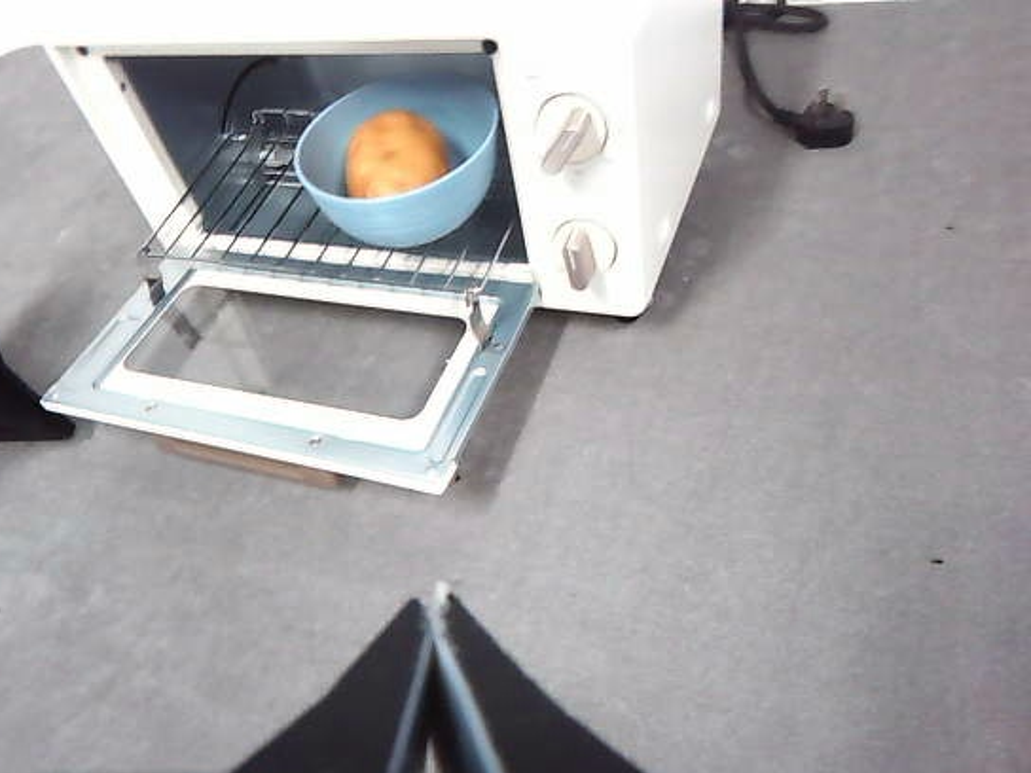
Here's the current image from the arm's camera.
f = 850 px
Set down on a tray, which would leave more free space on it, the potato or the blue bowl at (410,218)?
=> the potato
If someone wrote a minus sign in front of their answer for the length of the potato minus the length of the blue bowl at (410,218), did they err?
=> no
